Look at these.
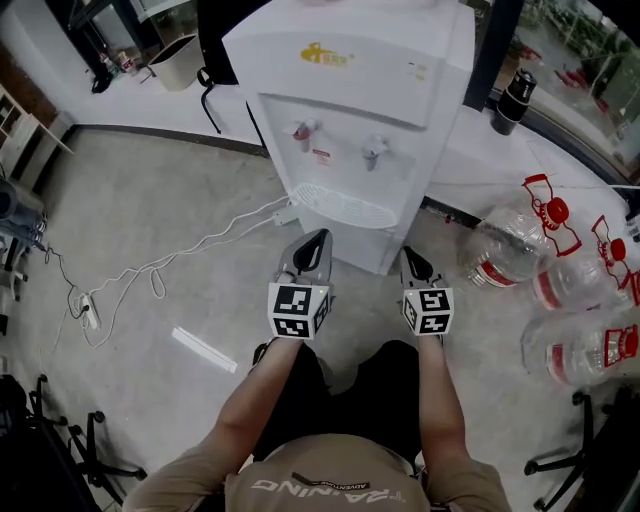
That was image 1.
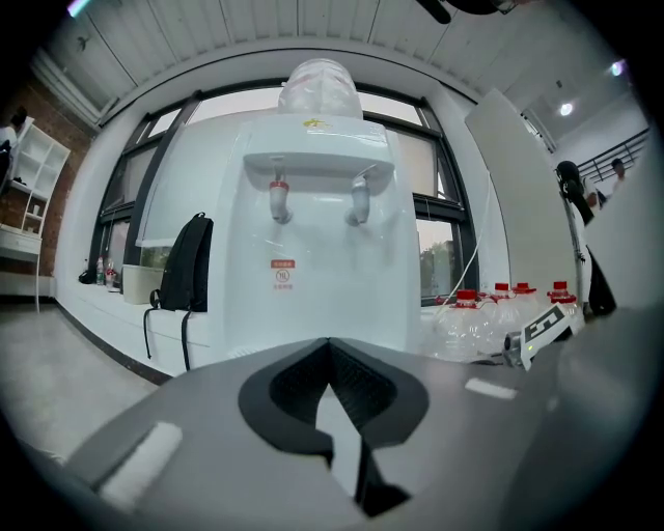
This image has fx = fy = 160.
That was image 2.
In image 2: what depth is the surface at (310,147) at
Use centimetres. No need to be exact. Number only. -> 21
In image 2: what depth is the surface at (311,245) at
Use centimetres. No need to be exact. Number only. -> 23
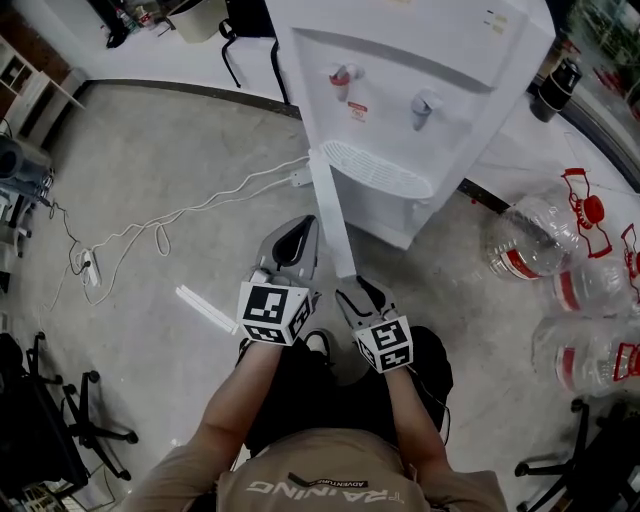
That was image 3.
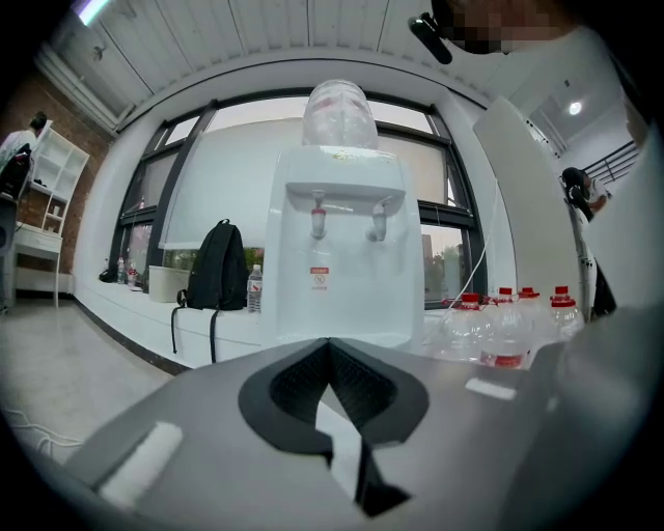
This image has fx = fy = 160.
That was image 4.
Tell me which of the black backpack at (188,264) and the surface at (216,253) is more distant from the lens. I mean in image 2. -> black backpack at (188,264)
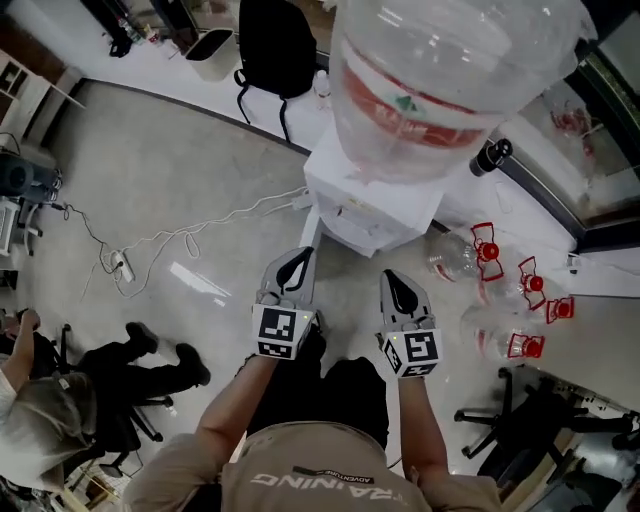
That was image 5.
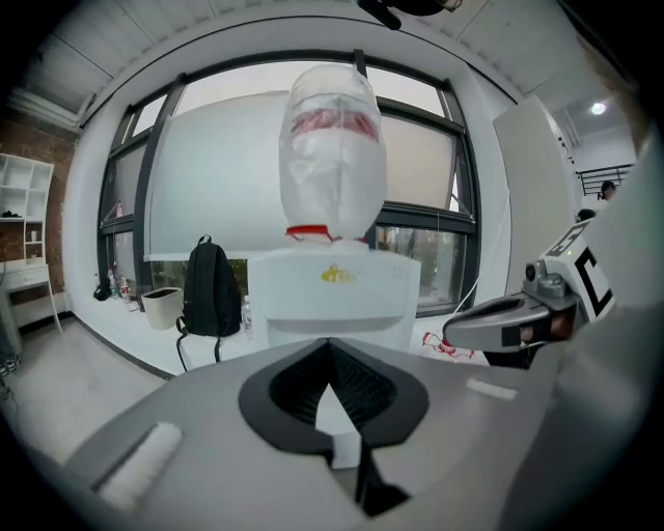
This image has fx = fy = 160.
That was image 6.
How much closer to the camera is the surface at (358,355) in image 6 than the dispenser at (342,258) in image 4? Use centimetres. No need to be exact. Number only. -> 22
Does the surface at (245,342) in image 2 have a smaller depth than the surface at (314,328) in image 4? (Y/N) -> Y.
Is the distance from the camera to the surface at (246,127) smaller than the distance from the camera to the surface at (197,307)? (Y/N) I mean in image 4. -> N.
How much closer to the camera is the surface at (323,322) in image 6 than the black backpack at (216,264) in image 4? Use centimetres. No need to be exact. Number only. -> 44
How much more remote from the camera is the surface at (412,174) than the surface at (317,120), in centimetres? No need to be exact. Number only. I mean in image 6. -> 76
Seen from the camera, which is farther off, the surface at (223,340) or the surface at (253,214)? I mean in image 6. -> surface at (253,214)
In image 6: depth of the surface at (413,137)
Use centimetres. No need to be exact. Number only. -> 92
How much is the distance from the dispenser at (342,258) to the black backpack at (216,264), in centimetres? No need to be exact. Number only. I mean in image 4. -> 72
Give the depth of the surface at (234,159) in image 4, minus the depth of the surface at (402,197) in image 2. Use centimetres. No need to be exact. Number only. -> 84
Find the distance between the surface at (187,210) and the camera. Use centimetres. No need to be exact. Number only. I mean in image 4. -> 99
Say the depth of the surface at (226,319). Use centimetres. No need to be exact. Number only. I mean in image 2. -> 18
